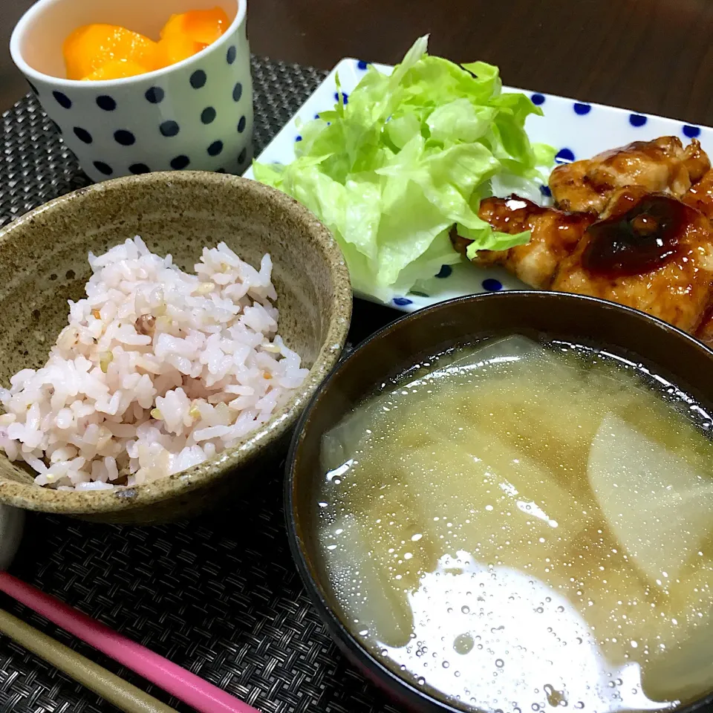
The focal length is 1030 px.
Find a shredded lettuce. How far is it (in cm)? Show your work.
Location: (411, 168)
Opposite edges: (327, 226), (523, 94)
Apparent size = sqrt((523 - 327)**2 + (226 - 94)**2) = 236 px
Real size ~ 8.9 cm
Distance from the camera = focal length * real size / apparent size = 1030 * 8.9 / 236 = 38.8 cm
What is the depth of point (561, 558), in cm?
25.5
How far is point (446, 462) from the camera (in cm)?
27.1
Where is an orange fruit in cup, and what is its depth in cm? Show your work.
Location: (138, 47)
Opposite edges: (65, 62), (229, 24)
Apparent size = sqrt((229 - 65)**2 + (62 - 24)**2) = 168 px
Real size ~ 6.1 cm
Distance from the camera = focal length * real size / apparent size = 1030 * 6.1 / 168 = 37.4 cm
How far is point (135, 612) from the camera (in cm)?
29.4
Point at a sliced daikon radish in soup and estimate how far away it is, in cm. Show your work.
Location: (367, 584)
Opposite edges: (333, 526), (402, 645)
Apparent size = sqrt((402 - 333)**2 + (645 - 526)**2) = 138 px
Real size ~ 3.4 cm
Distance from the camera = focal length * real size / apparent size = 1030 * 3.4 / 138 = 25.4 cm
